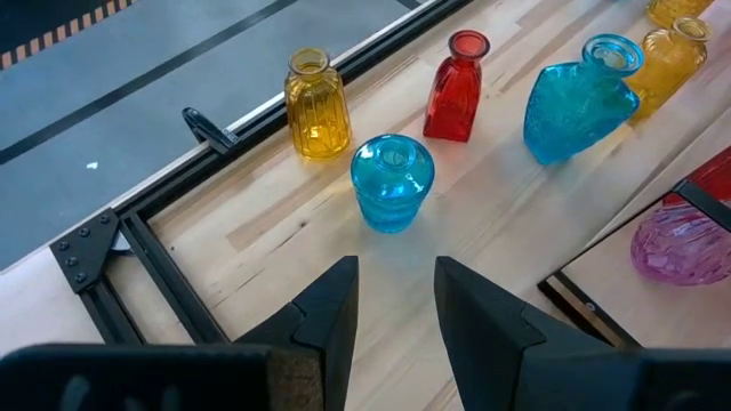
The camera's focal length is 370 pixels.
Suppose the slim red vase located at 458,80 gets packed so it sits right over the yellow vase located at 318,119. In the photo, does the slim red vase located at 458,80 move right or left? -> left
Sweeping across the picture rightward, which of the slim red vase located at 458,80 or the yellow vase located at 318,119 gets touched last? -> the slim red vase
